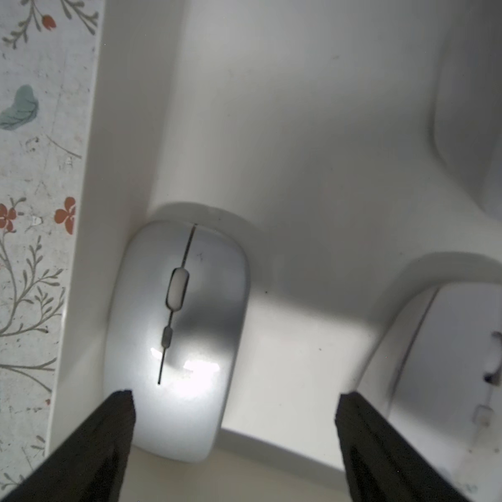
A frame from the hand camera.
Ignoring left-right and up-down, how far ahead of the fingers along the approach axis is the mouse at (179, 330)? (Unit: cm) Estimated 2.4 centimetres.
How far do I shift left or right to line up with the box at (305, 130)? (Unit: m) 0.024 metres to the right or so.
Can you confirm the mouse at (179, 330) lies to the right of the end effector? no
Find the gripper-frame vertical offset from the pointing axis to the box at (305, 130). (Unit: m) Move 0.077 metres up.
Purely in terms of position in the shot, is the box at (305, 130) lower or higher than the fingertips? The box at (305, 130) is higher in the shot.
